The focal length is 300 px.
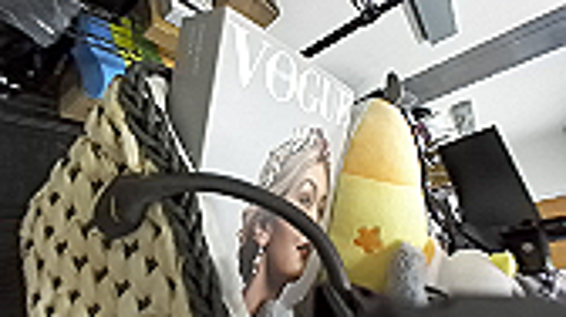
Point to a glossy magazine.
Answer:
(271,170)

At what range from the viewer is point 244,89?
7.37 inches
